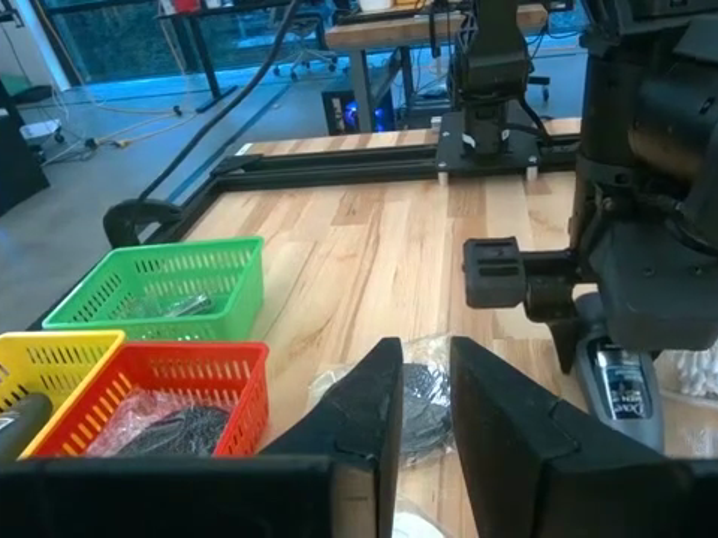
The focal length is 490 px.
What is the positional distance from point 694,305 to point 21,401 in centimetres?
43.1

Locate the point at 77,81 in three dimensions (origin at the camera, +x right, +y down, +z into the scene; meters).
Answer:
(-2.724, -1.818, 4.836)

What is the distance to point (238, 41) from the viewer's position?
4.670 m

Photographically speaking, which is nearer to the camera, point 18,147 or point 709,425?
point 709,425

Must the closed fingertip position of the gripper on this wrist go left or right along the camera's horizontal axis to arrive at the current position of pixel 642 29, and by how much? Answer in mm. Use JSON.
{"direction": "right", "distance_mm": 89}

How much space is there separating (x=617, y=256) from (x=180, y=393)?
28.9cm

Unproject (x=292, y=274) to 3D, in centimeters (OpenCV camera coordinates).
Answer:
(-6.6, 0.5, 49.1)

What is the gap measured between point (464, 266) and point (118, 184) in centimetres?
346.8

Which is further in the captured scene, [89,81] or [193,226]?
[89,81]

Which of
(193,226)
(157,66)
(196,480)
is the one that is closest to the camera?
(196,480)

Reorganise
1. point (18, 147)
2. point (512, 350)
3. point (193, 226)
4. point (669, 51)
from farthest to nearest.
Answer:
point (18, 147)
point (193, 226)
point (512, 350)
point (669, 51)

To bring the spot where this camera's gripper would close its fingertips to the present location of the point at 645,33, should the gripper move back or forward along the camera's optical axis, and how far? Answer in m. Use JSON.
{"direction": "forward", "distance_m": 0.068}

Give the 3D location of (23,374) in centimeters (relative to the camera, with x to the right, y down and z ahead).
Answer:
(-25.7, 8.1, 38.3)

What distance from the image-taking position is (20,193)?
10.879 ft

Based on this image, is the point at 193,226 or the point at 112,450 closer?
the point at 112,450

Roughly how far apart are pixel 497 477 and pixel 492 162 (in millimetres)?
549

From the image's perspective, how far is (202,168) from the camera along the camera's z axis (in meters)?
3.229

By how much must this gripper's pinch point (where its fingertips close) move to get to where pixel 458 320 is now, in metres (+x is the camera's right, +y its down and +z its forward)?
(0.065, 0.022, 0.285)

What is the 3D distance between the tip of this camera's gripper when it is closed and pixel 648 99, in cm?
14.3

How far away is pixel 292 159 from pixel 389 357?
65.4 cm

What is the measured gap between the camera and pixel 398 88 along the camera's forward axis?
2.823 meters

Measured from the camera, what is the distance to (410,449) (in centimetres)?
29.5

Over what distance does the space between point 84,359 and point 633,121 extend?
0.383 m

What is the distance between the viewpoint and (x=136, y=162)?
361.4 cm

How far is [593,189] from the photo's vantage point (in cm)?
24.0

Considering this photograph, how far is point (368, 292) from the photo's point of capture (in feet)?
1.461

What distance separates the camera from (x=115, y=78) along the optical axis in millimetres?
4836
